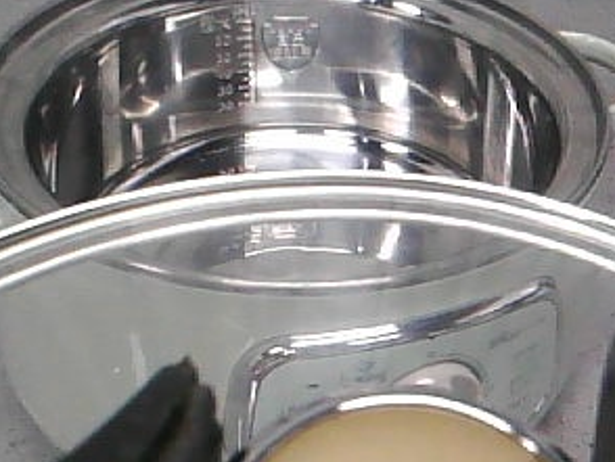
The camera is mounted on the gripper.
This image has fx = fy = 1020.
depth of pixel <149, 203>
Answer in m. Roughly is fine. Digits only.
0.20
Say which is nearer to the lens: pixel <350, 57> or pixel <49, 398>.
pixel <49, 398>
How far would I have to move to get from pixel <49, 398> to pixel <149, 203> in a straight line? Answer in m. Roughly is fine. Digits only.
0.20
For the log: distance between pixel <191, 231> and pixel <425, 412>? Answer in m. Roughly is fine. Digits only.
0.10
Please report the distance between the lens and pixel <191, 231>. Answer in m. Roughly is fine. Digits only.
0.20
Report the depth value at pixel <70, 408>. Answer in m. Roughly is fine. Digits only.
0.37
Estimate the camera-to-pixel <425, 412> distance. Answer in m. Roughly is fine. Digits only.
0.11
